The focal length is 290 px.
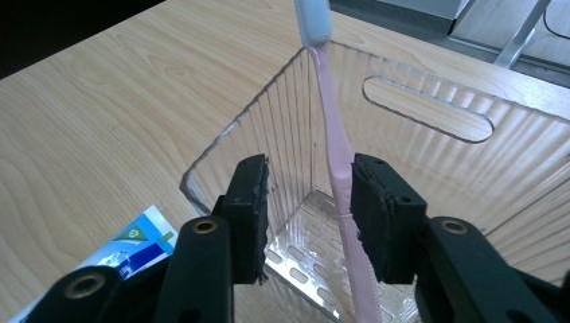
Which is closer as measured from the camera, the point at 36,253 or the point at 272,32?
the point at 36,253

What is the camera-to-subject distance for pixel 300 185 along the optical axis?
0.193 m

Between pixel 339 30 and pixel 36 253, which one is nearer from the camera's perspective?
pixel 36 253

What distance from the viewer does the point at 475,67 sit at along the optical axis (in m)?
0.290

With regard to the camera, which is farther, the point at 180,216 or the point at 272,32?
the point at 272,32

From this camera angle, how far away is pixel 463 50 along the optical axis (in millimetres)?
1258

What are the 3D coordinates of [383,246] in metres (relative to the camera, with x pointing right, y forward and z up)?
(0.026, 0.076, -0.022)

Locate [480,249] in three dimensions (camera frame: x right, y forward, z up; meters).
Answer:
(0.040, 0.059, -0.018)

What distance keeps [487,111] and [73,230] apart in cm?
26.1

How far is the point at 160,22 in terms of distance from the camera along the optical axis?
388 millimetres

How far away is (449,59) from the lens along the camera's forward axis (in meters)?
0.301

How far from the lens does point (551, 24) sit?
1.336 metres

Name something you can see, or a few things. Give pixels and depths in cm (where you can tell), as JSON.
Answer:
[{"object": "pink toothbrush", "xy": [335, 158], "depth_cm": 11.8}, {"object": "clear ribbed bin", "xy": [432, 135]}]

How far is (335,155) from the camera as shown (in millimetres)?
118

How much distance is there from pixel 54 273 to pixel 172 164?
0.349ft

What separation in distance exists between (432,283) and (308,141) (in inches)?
4.53

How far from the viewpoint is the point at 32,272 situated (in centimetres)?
19.6

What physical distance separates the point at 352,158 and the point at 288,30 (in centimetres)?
28.8
